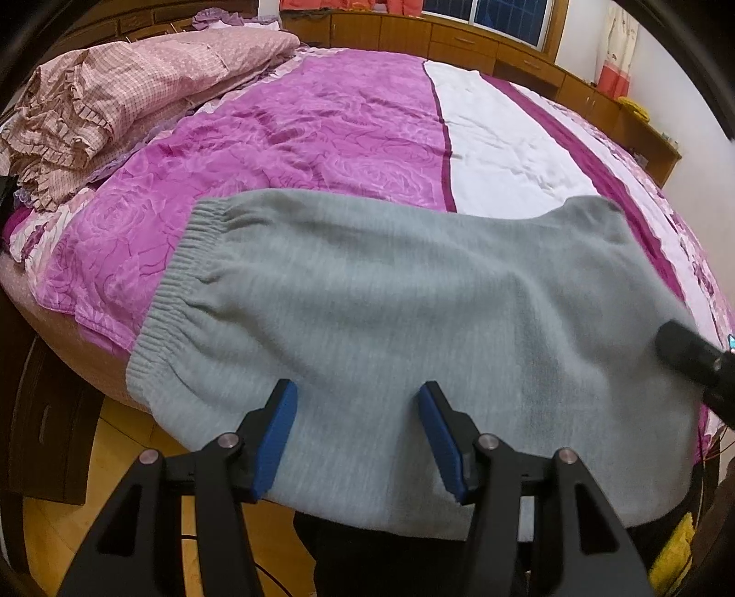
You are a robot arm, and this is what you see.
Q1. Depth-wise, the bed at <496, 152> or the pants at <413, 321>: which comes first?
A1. pants

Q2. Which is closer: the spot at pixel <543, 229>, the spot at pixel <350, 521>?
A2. spot at pixel <350, 521>

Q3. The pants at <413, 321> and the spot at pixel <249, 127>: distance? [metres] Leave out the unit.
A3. 0.342

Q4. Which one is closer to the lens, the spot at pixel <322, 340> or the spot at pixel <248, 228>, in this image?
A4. spot at pixel <322, 340>

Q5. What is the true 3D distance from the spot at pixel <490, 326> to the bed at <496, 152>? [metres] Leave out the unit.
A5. 0.326

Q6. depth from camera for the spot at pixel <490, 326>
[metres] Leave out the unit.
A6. 0.131

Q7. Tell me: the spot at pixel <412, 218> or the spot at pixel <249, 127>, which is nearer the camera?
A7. spot at pixel <412, 218>

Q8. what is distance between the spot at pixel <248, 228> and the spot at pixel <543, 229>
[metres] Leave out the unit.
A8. 0.203

